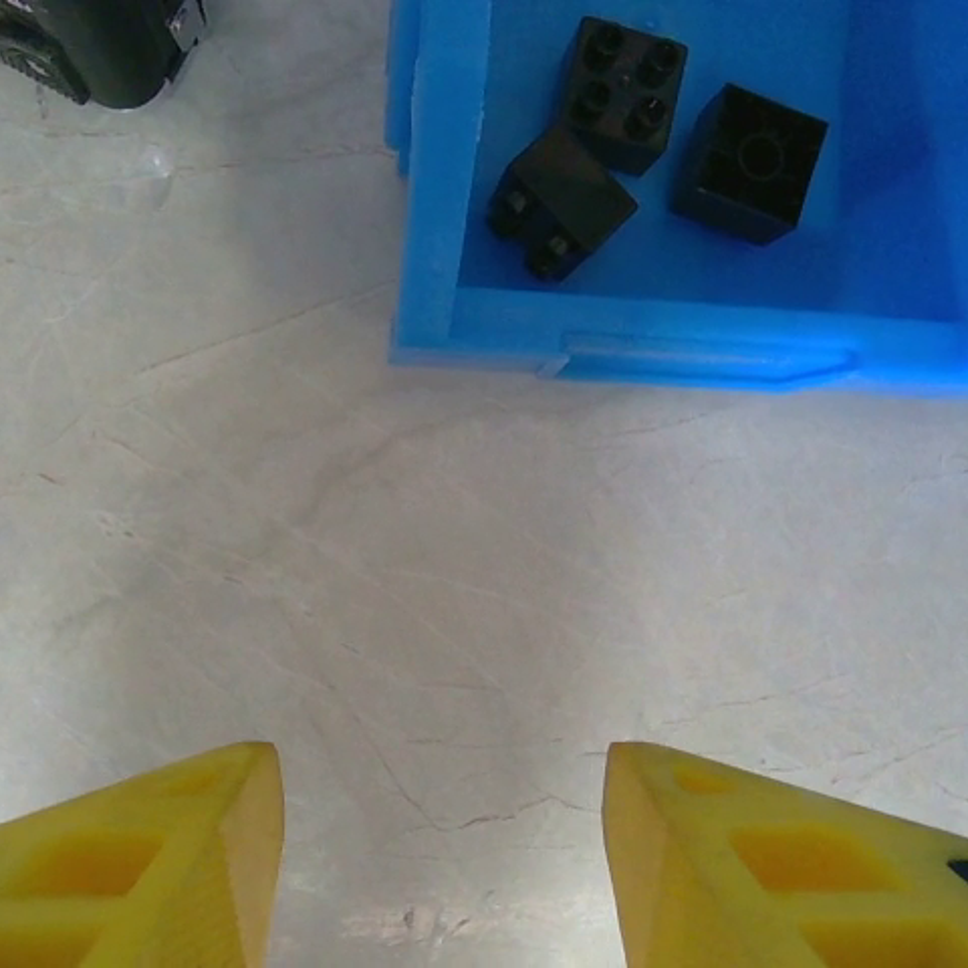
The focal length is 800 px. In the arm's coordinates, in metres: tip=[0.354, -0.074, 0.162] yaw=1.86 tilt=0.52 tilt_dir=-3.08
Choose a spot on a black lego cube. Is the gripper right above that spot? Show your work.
Black lego cube: at (751, 160)
Where the gripper would land: (377, 631)
Error right in the picture ≈ 0.103 m
Error up in the picture ≈ 0.132 m
Picture right, in the arm's axes = (cos(yaw), sin(yaw)) = (cos(1.86), sin(1.86)) = (-0.285, 0.958)
Picture up, in the arm's axes = (-sin(yaw), cos(yaw)) = (-0.958, -0.285)
Move = error right × picture right + error up × picture up = 0.103 × (-0.285, 0.958) + 0.132 × (-0.958, -0.285) = (-0.156, 0.061) m
New position = tip + move = (0.354, -0.074) + (-0.156, 0.061) = (0.198, -0.013) m
Distance to move = √((-0.156)² + 0.061²) = 0.168 m
Lined up (within 0.02 m)? 0.168 ≥ 0.02, so no
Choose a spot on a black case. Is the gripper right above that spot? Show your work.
Black case: at (109, 51)
Where the gripper would land: (377, 631)
Error right in the picture ≈ -0.064 m
Error up in the picture ≈ 0.141 m
Picture right, in the arm's axes = (cos(yaw), sin(yaw)) = (cos(1.86), sin(1.86)) = (-0.285, 0.958)
Picture up, in the arm's axes = (-sin(yaw), cos(yaw)) = (-0.958, -0.285)
Move = error right × picture right + error up × picture up = -0.064 × (-0.285, 0.958) + 0.141 × (-0.958, -0.285) = (-0.117, -0.101) m
New position = tip + move = (0.354, -0.074) + (-0.117, -0.101) = (0.237, -0.175) m
Distance to move = √((-0.117)² + (-0.101)²) = 0.155 m
Lined up (within 0.02 m)? 0.155 ≥ 0.02, so no
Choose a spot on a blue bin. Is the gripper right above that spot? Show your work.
Blue bin: at (934, 273)
Where the gripper would land: (377, 631)
Error right in the picture ≈ 0.139 m
Error up in the picture ≈ 0.094 m
Picture right, in the arm's axes = (cos(yaw), sin(yaw)) = (cos(1.86), sin(1.86)) = (-0.285, 0.958)
Picture up, in the arm's axes = (-sin(yaw), cos(yaw)) = (-0.958, -0.285)
Move = error right × picture right + error up × picture up = 0.139 × (-0.285, 0.958) + 0.094 × (-0.958, -0.285) = (-0.130, 0.106) m
New position = tip + move = (0.354, -0.074) + (-0.130, 0.106) = (0.224, 0.032) m
Distance to move = √((-0.130)² + 0.106²) = 0.168 m
Lined up (within 0.02 m)? 0.168 ≥ 0.02, so no
